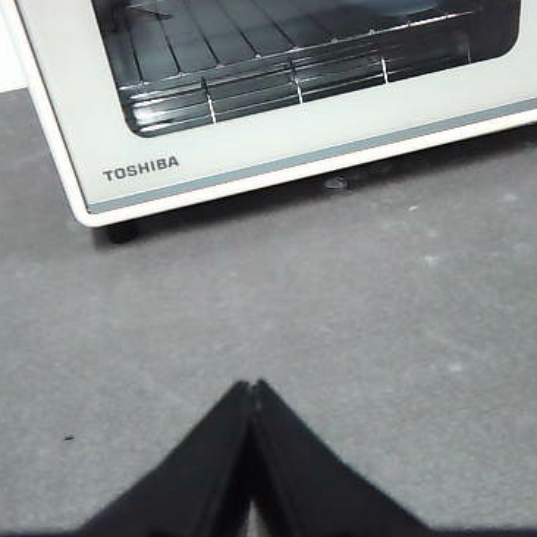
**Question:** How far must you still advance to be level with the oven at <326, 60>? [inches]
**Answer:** approximately 10.5 inches

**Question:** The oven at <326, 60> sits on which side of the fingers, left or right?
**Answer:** right

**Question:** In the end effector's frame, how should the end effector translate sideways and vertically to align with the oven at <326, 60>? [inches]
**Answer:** 1.6 inches right, 2.0 inches up

